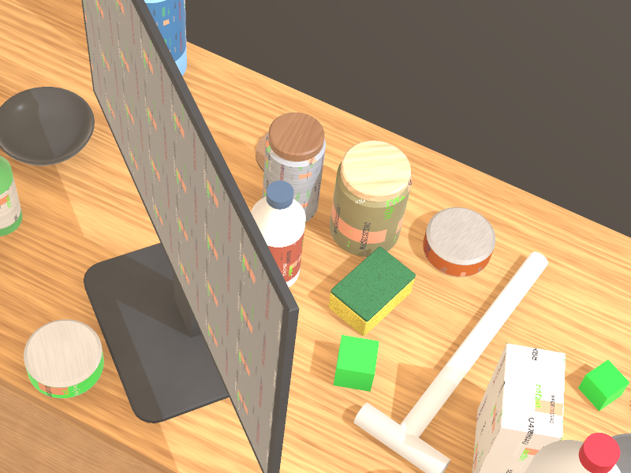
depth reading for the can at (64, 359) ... 1.24 m
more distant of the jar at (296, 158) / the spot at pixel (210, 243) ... The jar at (296, 158)
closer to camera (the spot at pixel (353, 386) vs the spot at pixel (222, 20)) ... The spot at pixel (353, 386)
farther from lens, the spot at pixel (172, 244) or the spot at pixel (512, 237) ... The spot at pixel (512, 237)
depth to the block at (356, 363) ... 1.25 m
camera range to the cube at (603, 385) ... 1.27 m
